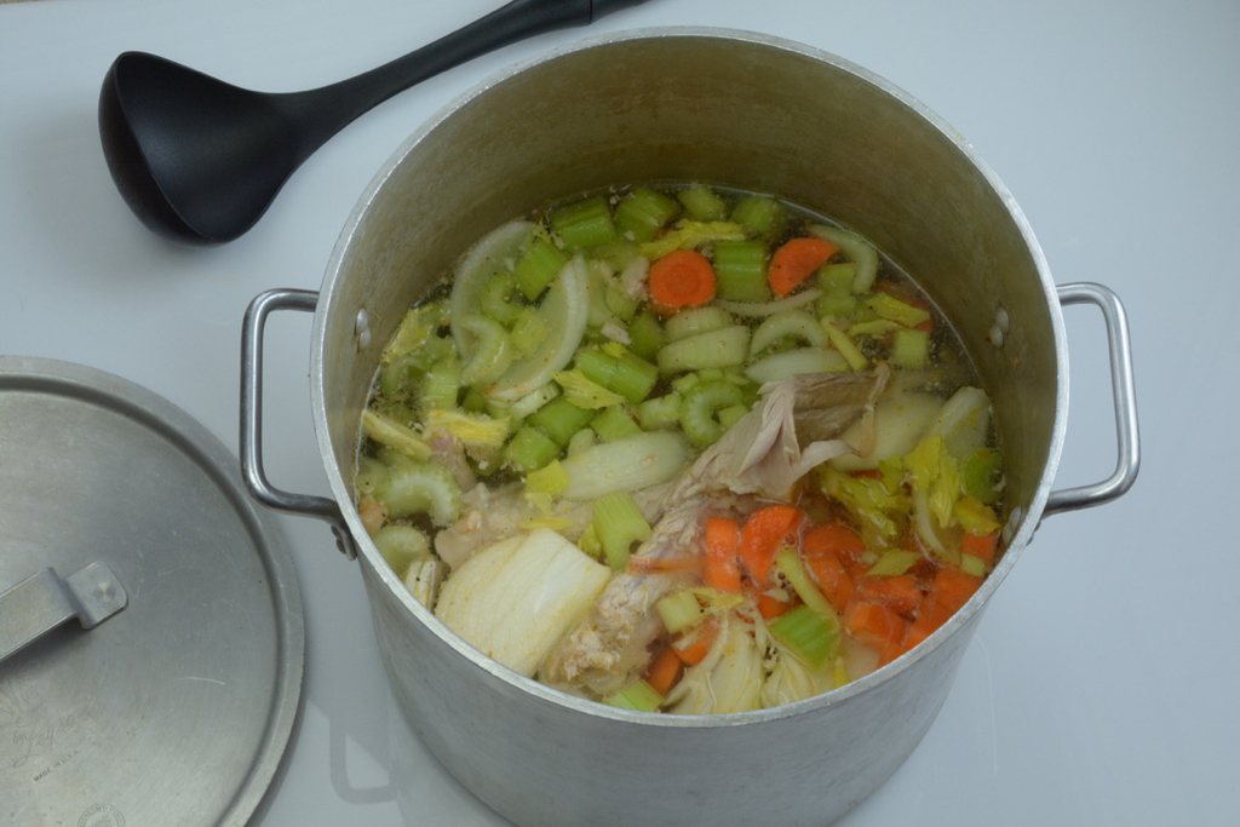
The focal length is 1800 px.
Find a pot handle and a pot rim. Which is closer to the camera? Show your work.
Pot handle: pixel (256, 417), depth: about 63.6 cm
Pot rim: pixel (713, 721), depth: about 56.9 cm
Depths: 56.9 < 63.6
Closer to the camera: pot rim
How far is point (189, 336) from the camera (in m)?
0.789
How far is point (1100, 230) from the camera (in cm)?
82.3
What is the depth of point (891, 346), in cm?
76.1
